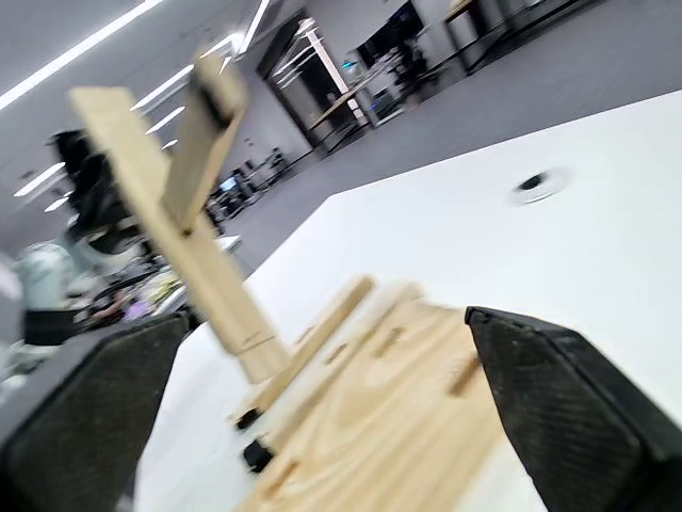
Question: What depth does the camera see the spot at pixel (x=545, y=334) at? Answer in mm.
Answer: In camera coordinates, the spot at pixel (x=545, y=334) has a depth of 67 mm.

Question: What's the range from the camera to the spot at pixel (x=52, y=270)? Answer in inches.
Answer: Relative to the camera, the spot at pixel (x=52, y=270) sits at a depth of 14 in.

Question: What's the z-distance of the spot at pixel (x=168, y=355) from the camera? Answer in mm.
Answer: Relative to the camera, the spot at pixel (x=168, y=355) sits at a depth of 86 mm.

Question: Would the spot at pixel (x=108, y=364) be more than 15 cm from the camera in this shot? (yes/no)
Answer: no

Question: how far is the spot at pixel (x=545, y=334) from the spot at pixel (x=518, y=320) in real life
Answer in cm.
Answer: Between the spot at pixel (x=518, y=320) and the spot at pixel (x=545, y=334), the distance is 1 cm.

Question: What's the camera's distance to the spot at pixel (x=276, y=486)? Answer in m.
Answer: In this image, the depth of the spot at pixel (x=276, y=486) is roughly 0.25 m.

